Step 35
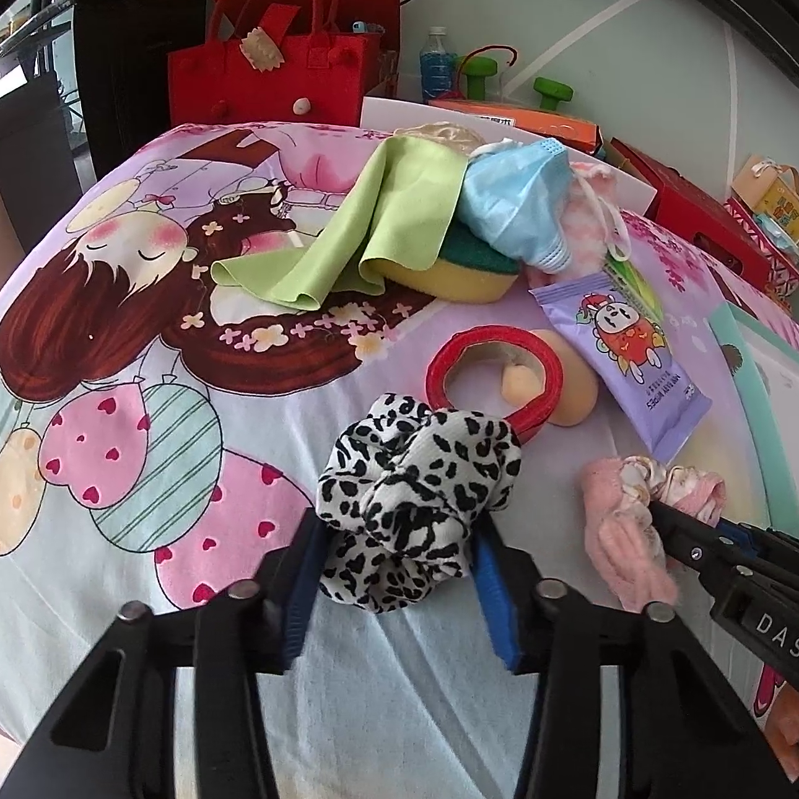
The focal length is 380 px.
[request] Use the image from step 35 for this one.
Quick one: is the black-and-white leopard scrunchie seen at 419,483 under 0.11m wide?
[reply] Yes
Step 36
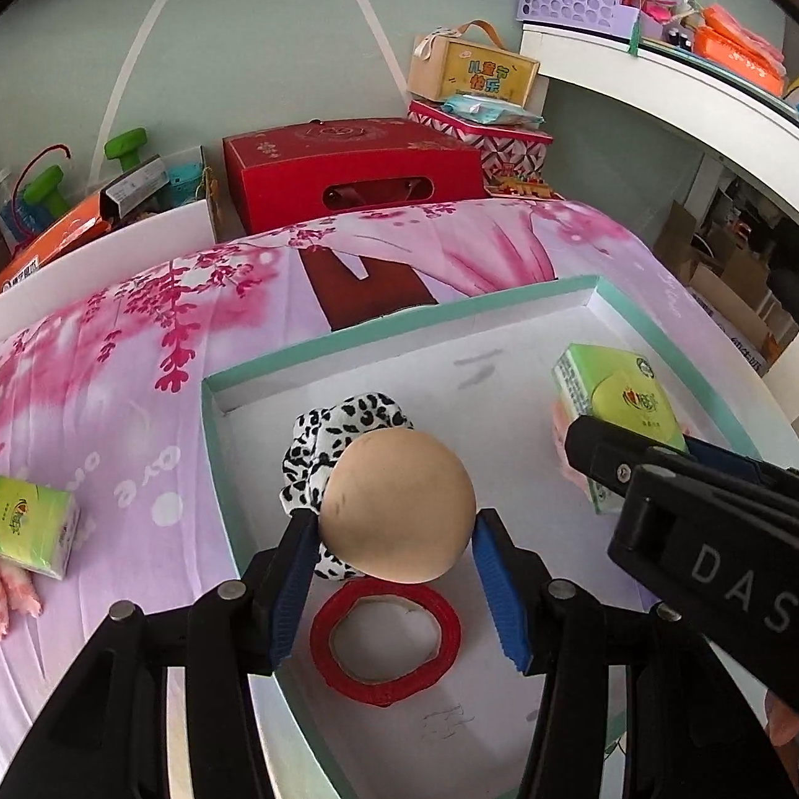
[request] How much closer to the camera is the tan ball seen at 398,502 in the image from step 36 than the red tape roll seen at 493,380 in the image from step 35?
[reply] 0.064m
